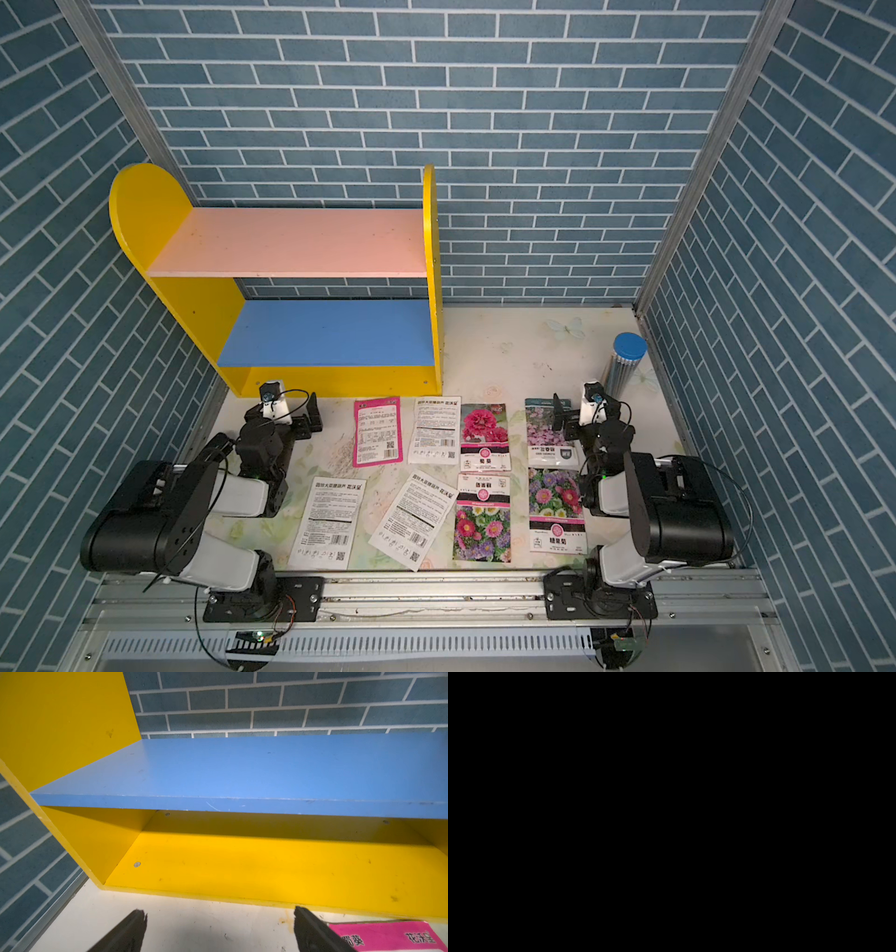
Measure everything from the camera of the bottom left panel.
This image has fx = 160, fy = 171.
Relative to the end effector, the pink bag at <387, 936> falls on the right.
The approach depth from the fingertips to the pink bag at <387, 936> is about 33 mm.
